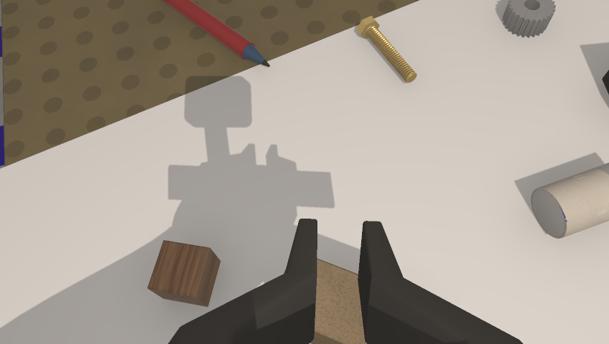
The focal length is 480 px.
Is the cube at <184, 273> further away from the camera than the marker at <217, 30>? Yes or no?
No.

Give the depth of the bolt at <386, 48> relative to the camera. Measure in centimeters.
36.8 centimeters.

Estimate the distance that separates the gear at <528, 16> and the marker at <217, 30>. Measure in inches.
9.5 inches.

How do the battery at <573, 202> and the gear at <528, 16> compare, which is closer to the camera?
The battery.

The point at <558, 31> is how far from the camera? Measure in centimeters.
37.7 centimeters.

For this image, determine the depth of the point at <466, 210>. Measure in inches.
12.4 inches.

